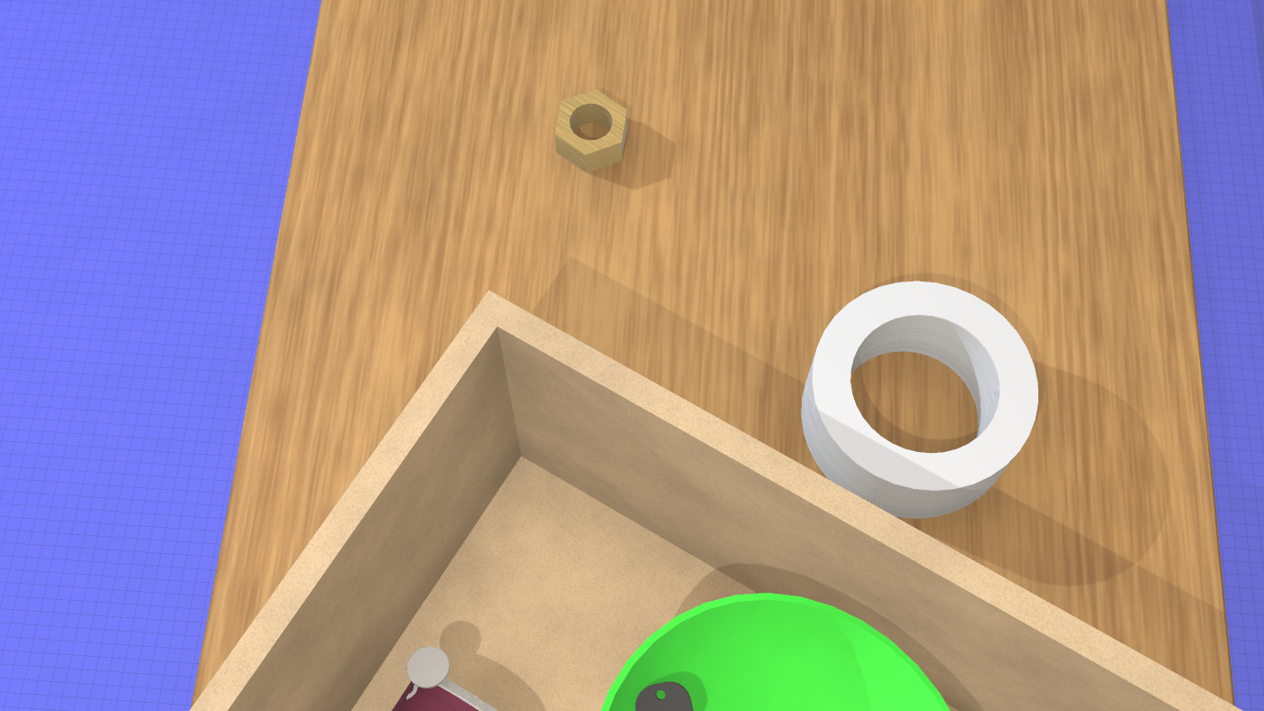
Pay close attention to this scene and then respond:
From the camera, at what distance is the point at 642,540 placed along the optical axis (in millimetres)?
744

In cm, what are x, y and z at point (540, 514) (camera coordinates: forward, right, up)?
(74.9, -4.8, -8.3)

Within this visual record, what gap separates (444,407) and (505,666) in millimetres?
180

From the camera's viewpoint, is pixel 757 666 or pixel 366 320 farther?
pixel 366 320

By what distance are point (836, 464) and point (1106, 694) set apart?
19.8 centimetres

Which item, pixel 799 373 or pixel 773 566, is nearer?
pixel 773 566

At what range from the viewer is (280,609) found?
56.0 cm

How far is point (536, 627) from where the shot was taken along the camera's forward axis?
72.6cm

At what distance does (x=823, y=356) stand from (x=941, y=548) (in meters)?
0.183

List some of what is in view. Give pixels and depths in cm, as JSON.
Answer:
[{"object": "coin", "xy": [428, 667], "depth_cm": 65.6}]

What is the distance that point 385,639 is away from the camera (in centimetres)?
69.9

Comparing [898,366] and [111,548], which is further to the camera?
[111,548]

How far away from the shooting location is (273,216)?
5.772 ft

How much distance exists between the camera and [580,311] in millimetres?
799

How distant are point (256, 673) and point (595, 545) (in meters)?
0.229

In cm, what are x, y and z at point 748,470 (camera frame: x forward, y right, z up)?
(58.8, 4.7, -4.7)

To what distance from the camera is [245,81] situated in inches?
72.27

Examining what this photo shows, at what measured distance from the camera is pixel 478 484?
0.710 metres
